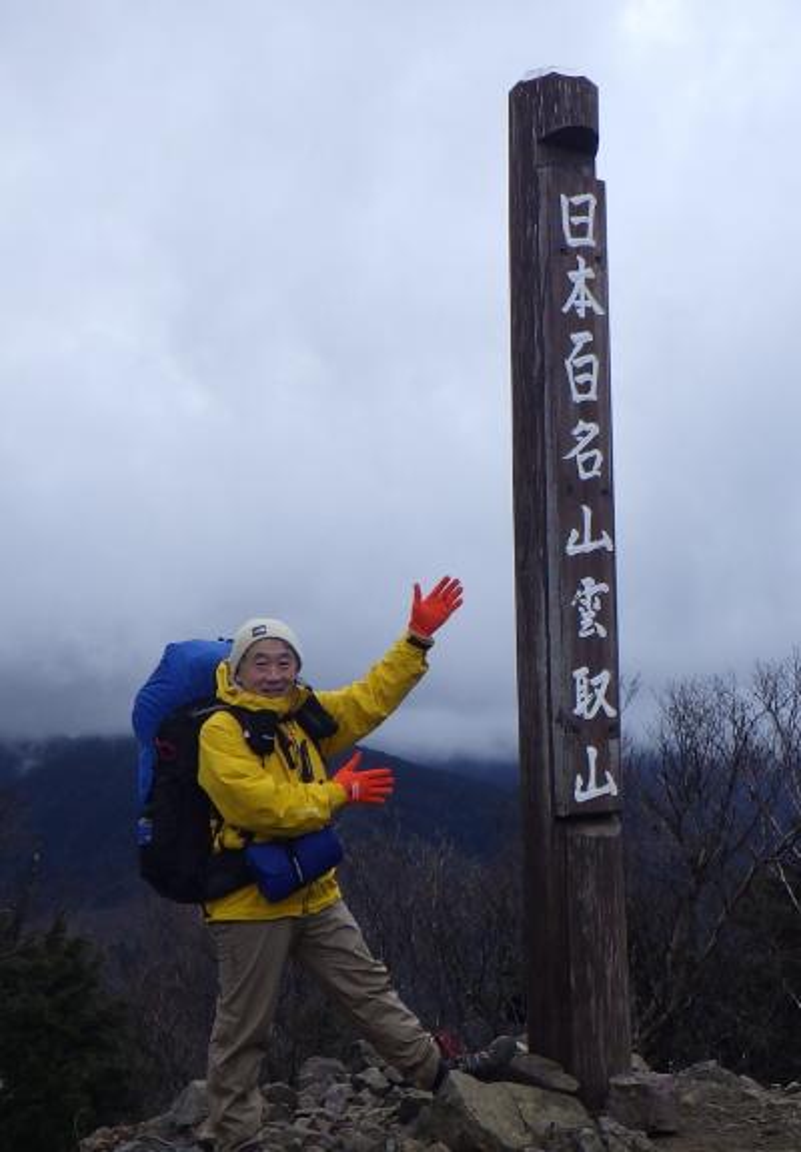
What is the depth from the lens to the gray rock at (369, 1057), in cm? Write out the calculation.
Edges: (351, 1064), (384, 1064)
Actual span across the line of sight ~ 16.5 cm
Span in pixels = 384 - 351 = 33 px
Focal length ~ 1230 px
Distance from the camera = focal length * actual span / span in pixels = 1230 * 16.5 / 33 = 615.0 cm
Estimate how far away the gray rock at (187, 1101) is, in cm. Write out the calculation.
Edges: (195, 1080), (195, 1128)
Actual span across the line of sight ~ 20.9 cm
Span in pixels = 1128 - 1080 = 48 px
Distance from the camera = focal length * actual span / span in pixels = 1230 * 20.9 / 48 = 535.6 cm
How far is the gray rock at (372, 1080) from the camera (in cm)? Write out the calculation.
Edges: (353, 1082), (389, 1082)
Actual span across the line of sight ~ 15.9 cm
Span in pixels = 389 - 353 = 36 px
Distance from the camera = focal length * actual span / span in pixels = 1230 * 15.9 / 36 = 543.2 cm
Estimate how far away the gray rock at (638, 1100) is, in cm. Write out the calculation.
Edges: (607, 1105), (678, 1105)
Actual span across the line of sight ~ 28.3 cm
Span in pixels = 678 - 607 = 71 px
Distance from the camera = focal length * actual span / span in pixels = 1230 * 28.3 / 71 = 490.3 cm
